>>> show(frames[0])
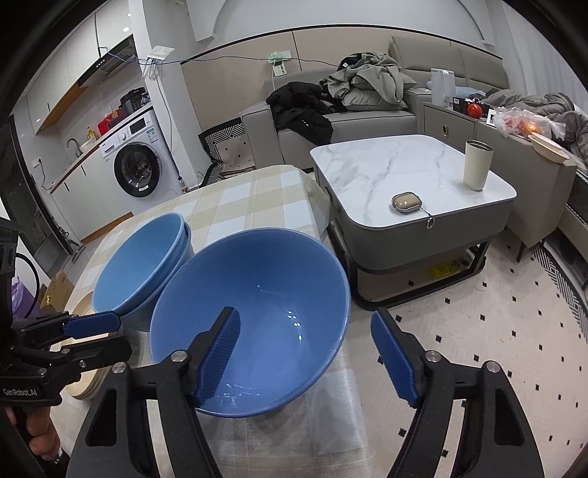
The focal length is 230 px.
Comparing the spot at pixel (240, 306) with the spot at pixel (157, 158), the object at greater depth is the spot at pixel (157, 158).
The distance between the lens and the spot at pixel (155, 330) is fifteen centimetres.
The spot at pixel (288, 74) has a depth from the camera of one hundred fifty-nine centimetres.
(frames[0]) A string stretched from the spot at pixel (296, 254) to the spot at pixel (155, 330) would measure fifteen centimetres.
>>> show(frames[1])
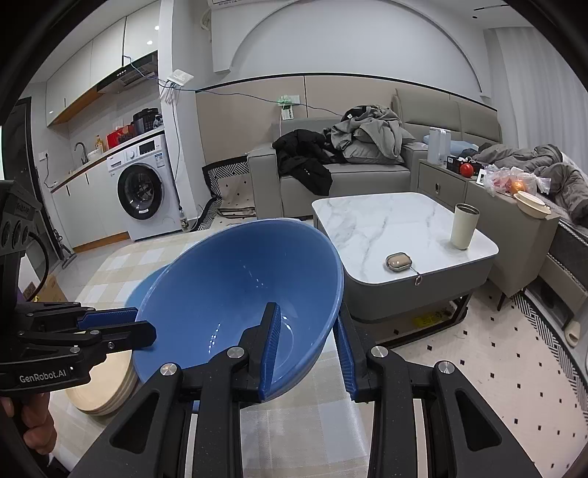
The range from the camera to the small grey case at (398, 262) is fifty-eight centimetres.
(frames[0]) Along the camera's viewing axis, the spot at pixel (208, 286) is twenty-two centimetres out.
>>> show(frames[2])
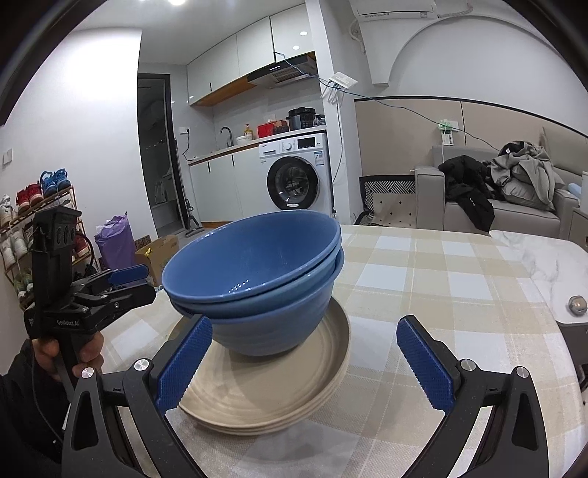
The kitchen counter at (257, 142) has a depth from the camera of two hundred three centimetres.
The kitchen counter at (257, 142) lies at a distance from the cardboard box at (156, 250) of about one hundred forty centimetres.
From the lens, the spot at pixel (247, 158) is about two hundred eighteen centimetres away.
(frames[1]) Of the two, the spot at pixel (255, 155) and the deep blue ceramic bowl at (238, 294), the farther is the spot at pixel (255, 155).
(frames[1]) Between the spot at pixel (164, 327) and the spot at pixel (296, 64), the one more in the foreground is the spot at pixel (164, 327).
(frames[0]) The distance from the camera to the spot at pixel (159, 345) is fourteen centimetres.
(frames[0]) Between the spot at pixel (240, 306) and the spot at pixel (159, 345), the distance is ten centimetres.
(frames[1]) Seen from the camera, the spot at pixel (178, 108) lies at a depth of one hundred thirty-eight centimetres.
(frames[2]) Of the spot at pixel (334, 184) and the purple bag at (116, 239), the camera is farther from the spot at pixel (334, 184).
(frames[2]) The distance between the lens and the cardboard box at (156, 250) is one hundred thirty-six centimetres.
